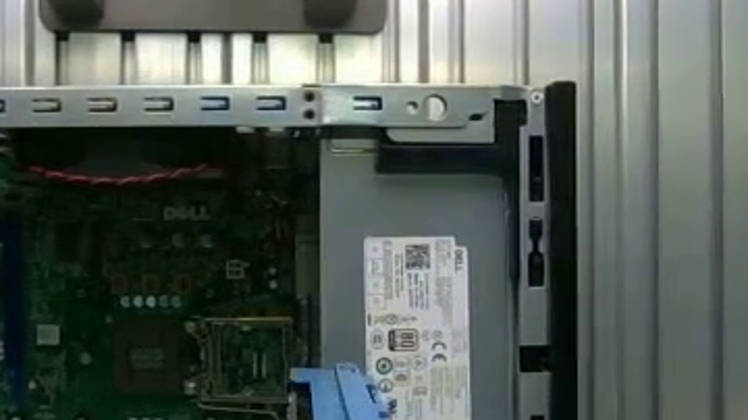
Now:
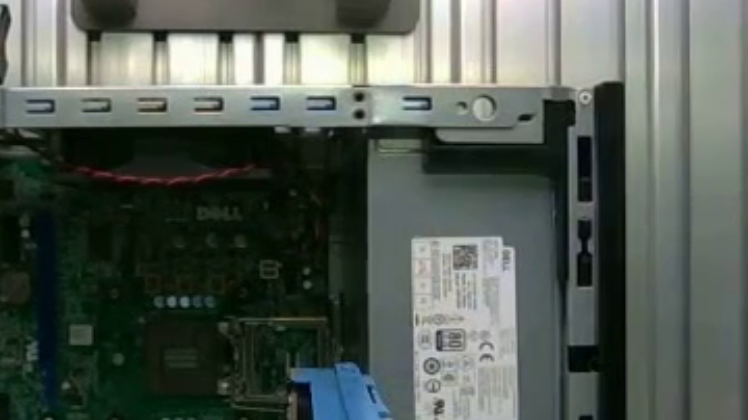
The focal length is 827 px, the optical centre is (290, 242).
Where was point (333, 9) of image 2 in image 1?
[300, 9]
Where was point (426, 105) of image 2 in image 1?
[377, 104]
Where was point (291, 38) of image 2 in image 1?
[259, 38]
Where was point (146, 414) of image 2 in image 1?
[113, 414]
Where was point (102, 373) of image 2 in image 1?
[70, 372]
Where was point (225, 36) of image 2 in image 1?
[193, 36]
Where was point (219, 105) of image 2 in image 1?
[169, 104]
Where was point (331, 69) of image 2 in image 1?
[299, 69]
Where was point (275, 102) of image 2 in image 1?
[225, 102]
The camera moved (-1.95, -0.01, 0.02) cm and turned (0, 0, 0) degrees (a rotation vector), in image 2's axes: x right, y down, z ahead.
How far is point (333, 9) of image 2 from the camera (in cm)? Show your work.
Same point in image 1: (300, 9)
Lens distortion: small
Corrected for the turn = (300, 9) rotated by (0, 0, 0) degrees = (300, 9)
Shift in x = 300 - 333 = -33 px
Pixels from centre = 300 - 290 = 10 px
Depth = (focal length · move right - pixels from centre · move ahead) / shift = (827 · (-1.95) - 10 · 0.02) / (-33) = (-1612.65 - 0.2) / (-33) = -1612.85 / (-33) = 48.9 cm
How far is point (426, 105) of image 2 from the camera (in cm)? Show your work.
Same point in image 1: (377, 104)
Lens distortion: small
Corrected for the turn = (377, 104) rotated by (0, 0, 0) degrees = (377, 104)
Shift in x = 377 - 426 = -49 px
Pixels from centre = 377 - 290 = 87 px
Depth = (focal length · move right - pixels from centre · move ahead) / shift = (827 · (-1.95) - 87 · 0.02) / (-49) = (-1612.65 - 1.74) / (-49) = -1614.39 / (-49) = 32.9 cm
